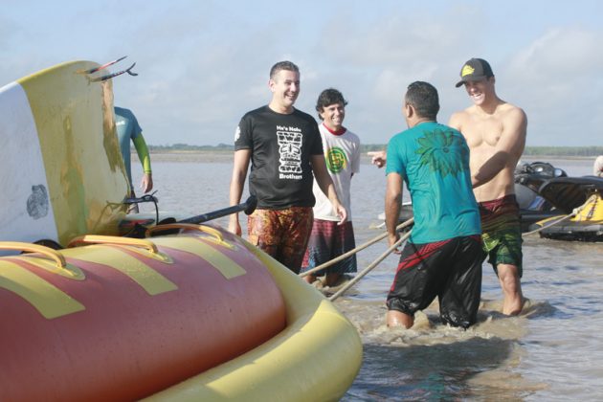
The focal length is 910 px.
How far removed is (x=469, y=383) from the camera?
4672 millimetres

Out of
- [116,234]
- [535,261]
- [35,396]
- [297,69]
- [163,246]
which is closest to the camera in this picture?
[35,396]

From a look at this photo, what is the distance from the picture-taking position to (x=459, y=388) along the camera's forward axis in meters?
4.59

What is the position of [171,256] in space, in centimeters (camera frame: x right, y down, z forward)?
(-48, 20, 333)

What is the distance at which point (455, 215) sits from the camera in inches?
200

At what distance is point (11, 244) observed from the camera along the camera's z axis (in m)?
3.01

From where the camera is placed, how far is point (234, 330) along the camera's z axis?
336 centimetres

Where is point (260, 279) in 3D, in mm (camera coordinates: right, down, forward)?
(-170, 326, 3785)

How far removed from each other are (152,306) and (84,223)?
943 mm

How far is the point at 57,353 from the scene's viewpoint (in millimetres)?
2471

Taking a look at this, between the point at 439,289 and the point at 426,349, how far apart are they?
0.36 metres

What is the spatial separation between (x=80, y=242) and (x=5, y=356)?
120cm

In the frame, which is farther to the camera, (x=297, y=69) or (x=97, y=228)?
(x=297, y=69)

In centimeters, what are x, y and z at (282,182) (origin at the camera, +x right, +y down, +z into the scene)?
(-12, -12, 587)

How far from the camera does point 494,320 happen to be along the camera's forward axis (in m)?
6.19

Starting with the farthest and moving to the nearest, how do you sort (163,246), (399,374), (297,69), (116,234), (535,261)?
(535,261), (297,69), (399,374), (116,234), (163,246)

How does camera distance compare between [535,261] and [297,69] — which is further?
[535,261]

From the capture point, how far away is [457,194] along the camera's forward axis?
5.09m

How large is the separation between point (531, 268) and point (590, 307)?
2.61 metres

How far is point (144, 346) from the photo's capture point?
2799 mm

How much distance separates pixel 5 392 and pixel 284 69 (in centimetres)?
380

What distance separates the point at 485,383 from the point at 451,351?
0.54 m

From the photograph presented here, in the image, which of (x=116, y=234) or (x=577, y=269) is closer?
(x=116, y=234)
